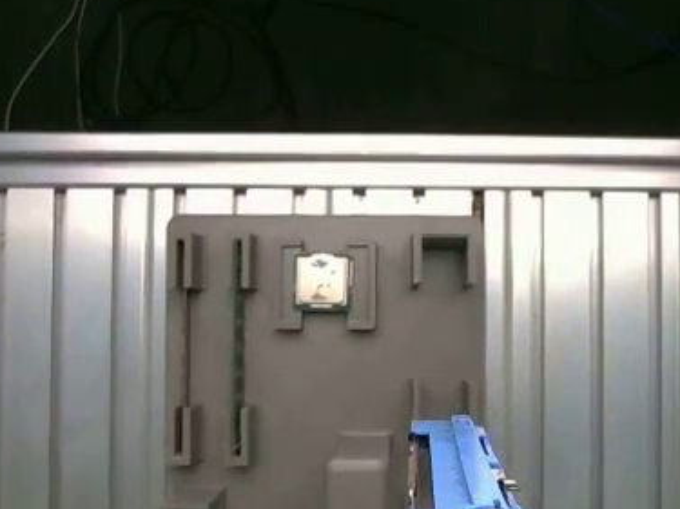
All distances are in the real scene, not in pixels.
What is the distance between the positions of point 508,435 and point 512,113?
97.1cm

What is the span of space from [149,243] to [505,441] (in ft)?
0.890

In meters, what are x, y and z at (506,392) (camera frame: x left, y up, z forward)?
(-0.111, -0.092, 0.466)

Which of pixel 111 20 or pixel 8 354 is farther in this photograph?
pixel 111 20

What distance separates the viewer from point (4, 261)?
0.503 m

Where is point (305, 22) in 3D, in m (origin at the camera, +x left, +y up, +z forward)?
(0.060, 0.429, 1.372)

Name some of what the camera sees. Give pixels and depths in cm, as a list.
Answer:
- disk (465, 491): 15.9 cm

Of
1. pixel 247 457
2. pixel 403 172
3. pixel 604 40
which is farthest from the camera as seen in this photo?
pixel 604 40

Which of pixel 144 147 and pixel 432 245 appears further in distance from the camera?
pixel 144 147

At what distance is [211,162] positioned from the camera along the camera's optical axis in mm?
498

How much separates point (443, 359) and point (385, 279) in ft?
0.213

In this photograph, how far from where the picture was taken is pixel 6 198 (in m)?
0.510

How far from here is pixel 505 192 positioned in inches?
18.86

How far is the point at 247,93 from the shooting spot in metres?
1.372

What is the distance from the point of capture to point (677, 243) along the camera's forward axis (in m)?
0.466

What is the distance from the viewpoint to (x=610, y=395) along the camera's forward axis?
0.460 meters

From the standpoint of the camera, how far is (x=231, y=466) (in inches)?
18.37

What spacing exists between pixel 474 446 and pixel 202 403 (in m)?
0.306
